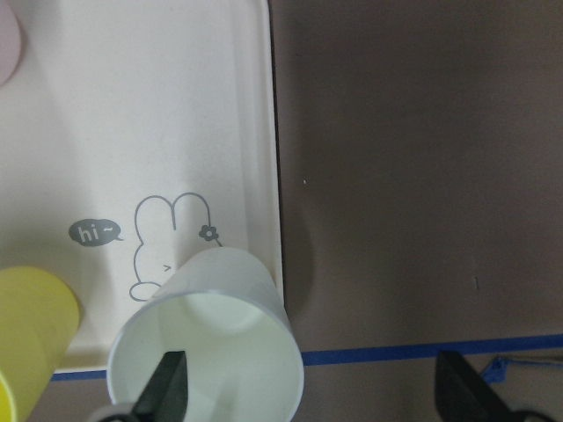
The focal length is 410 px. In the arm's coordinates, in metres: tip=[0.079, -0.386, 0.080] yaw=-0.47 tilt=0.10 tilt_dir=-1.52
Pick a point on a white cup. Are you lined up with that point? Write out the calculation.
White cup: pixel (217, 311)
Going straight down, the gripper lands at: (298, 282)
Gap right in the picture ≈ -0.049 m
Gap up in the picture ≈ -0.015 m
Picture right, in the arm's axes = (cos(yaw), sin(yaw)) = (cos(-0.47), sin(-0.47)) = (0.892, -0.453)
Picture up, in the arm's axes = (-sin(yaw), cos(yaw)) = (0.453, 0.892)
Move = gap right × picture right + gap up × picture up = -0.049 × (0.892, -0.453) + (-0.015) × (0.453, 0.892) = (-0.051, 0.009) m
Goal = tip + move = (0.079, -0.386) + (-0.051, 0.009) = (0.028, -0.377) m
Distance to move = √((-0.051)² + 0.009²) = 0.052 m
Lined up (within 0.02 m)? 0.052 ≥ 0.02, so no
